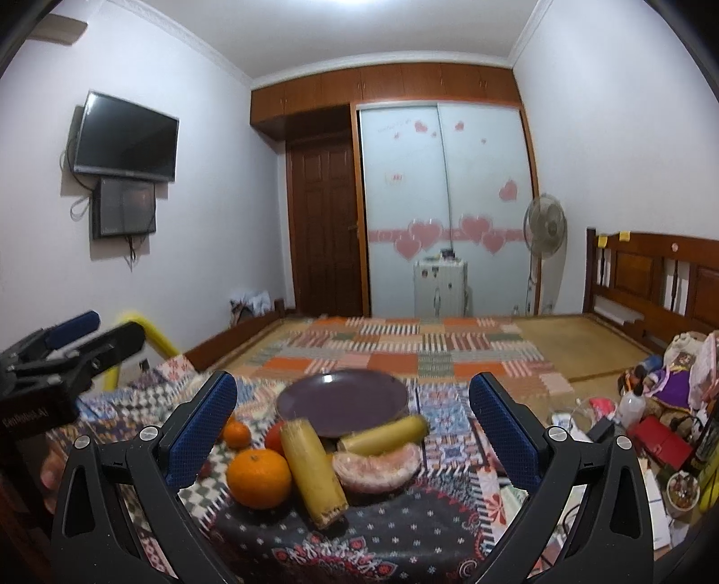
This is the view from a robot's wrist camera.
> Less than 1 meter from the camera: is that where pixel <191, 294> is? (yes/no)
No
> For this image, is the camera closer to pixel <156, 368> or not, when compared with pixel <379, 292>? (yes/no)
Yes
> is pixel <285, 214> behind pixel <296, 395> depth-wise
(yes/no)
Yes
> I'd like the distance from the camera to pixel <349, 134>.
2.66 meters
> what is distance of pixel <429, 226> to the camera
2.15 meters
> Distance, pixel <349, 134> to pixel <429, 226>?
1.46 meters
